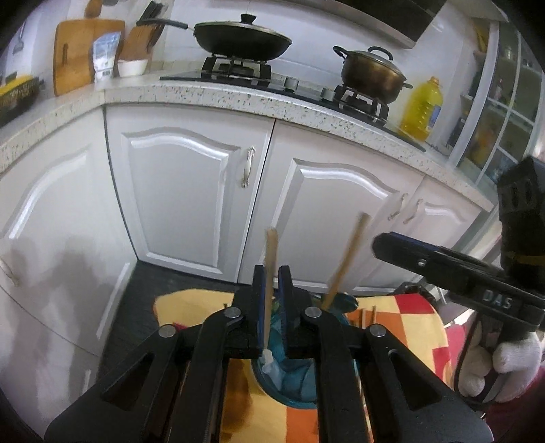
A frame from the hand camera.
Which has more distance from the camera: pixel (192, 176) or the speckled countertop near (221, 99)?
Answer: Pixel (192, 176)
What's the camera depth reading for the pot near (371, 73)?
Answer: 18.9 inches
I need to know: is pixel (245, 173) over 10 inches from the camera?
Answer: Yes
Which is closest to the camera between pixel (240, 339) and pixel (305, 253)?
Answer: Pixel (240, 339)
